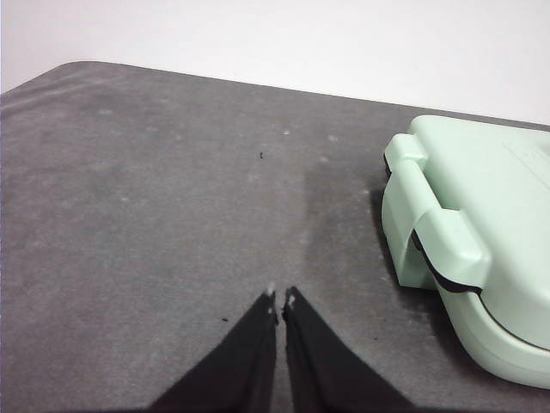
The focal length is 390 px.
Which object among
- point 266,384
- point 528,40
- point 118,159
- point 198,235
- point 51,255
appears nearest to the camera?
point 266,384

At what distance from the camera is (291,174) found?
43.1 centimetres

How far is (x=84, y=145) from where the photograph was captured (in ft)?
1.39

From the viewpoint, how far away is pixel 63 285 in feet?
0.86

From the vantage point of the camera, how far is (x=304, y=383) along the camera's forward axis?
86mm

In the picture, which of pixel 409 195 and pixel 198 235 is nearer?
pixel 409 195

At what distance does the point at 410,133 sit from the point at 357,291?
0.536ft

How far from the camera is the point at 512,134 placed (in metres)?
0.36

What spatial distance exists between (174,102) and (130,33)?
7.24 inches

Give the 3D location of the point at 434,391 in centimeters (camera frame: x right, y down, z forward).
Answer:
(9.1, 10.9, 23.3)

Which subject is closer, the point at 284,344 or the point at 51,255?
the point at 284,344

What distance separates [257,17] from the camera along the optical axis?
0.63m

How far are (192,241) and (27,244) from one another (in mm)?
119

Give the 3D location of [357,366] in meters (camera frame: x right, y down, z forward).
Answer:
(0.015, 0.032, 0.078)

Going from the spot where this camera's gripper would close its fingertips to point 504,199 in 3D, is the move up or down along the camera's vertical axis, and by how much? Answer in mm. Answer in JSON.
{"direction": "up", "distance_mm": 35}

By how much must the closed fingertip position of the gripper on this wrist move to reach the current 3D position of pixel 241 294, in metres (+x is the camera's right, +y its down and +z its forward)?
(-0.029, 0.032, 0.153)

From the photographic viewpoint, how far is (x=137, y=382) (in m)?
0.21

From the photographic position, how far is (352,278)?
0.30m

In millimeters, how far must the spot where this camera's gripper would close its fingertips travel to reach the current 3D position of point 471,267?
141

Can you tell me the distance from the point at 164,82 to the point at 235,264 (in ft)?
1.47

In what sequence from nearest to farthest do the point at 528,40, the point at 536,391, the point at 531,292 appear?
1. the point at 531,292
2. the point at 536,391
3. the point at 528,40

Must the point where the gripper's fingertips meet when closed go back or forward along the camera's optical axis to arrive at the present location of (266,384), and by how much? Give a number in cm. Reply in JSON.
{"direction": "back", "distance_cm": 2.3}

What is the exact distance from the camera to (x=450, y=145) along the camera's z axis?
1.059 feet

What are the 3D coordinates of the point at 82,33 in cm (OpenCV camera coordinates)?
(-32.7, -28.5, 64.7)

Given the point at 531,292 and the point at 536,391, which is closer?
the point at 531,292

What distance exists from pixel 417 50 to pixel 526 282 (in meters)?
0.56

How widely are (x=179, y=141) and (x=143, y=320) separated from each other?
26.4 cm
